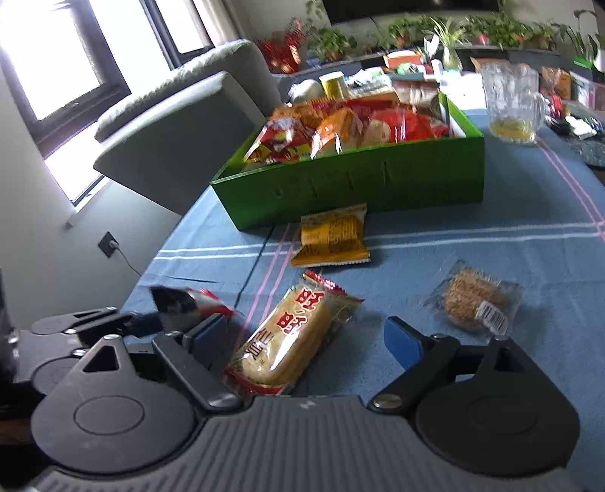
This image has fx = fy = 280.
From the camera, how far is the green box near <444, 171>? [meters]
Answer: 0.223m
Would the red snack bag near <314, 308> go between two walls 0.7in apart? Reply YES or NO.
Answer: NO
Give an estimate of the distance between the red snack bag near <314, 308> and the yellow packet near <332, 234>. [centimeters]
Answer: 8.0cm
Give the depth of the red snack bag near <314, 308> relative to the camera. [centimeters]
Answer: 18.3cm
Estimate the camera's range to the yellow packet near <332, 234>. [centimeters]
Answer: 24.2cm
